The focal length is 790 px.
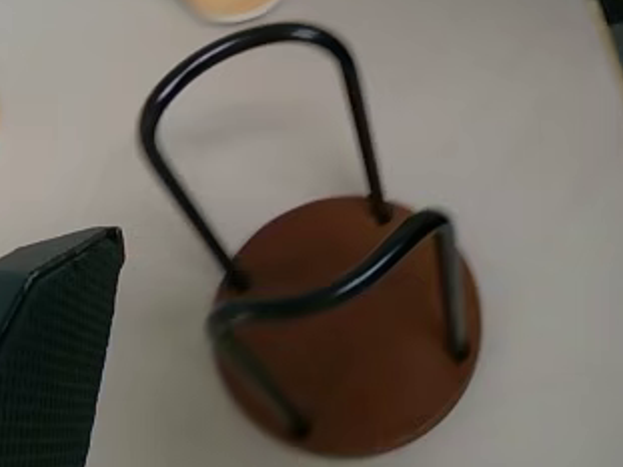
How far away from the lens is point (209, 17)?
390 millimetres

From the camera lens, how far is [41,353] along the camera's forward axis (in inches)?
2.99

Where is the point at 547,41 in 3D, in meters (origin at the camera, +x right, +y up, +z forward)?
(0.106, 0.087, 0.352)

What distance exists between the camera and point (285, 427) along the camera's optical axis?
289mm

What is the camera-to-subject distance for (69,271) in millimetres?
84

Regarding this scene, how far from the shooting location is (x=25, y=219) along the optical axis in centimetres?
36.4

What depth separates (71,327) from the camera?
8.5 cm

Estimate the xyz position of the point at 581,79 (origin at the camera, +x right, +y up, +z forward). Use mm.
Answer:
(117, 67, 340)

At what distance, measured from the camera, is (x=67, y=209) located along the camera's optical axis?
360mm

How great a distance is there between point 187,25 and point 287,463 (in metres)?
0.222

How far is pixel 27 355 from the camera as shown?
0.239 ft

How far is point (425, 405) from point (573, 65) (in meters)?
0.166

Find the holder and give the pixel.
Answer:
[347, 331]
